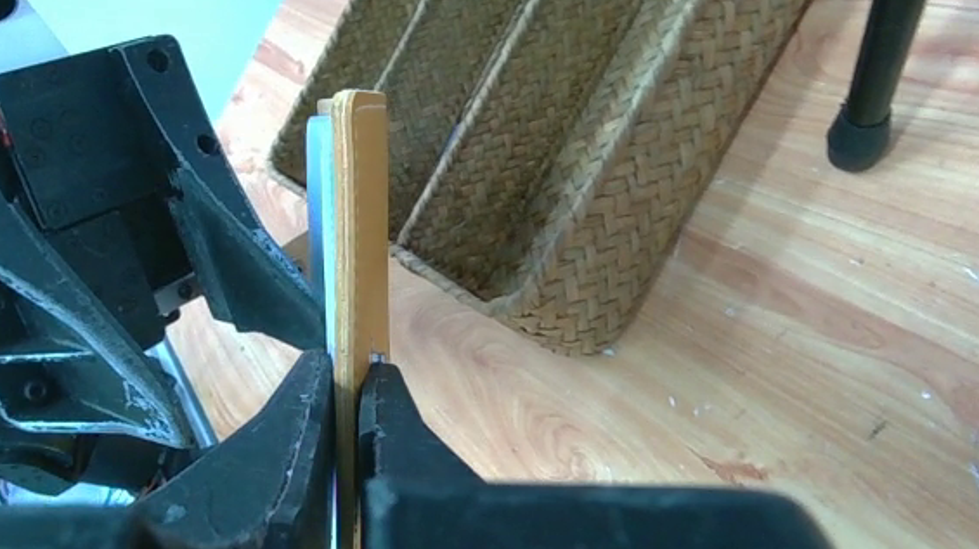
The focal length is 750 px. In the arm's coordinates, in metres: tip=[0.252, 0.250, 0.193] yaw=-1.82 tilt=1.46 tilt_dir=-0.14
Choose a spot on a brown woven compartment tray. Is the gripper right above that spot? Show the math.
Brown woven compartment tray: pixel (596, 191)
Where the gripper would land: (738, 515)
Offset right in the image ≈ 0.002 m
Offset up in the image ≈ 0.107 m
Image right, in the arm's axes = (cos(yaw), sin(yaw)) = (cos(-1.82), sin(-1.82)) = (-0.247, -0.969)
Image up, in the arm's axes = (-sin(yaw), cos(yaw)) = (0.969, -0.247)
Move = offset right * image right + offset up * image up = 0.002 * (-0.247, -0.969) + 0.107 * (0.969, -0.247) = (0.103, -0.028) m
New position = tip + move = (0.252, 0.250) + (0.103, -0.028) = (0.355, 0.222) m
Length of the move = sqrt(0.103^2 + (-0.028)^2) = 0.107 m
Lined up (within 0.02 m)? 0.107 >= 0.02, so no
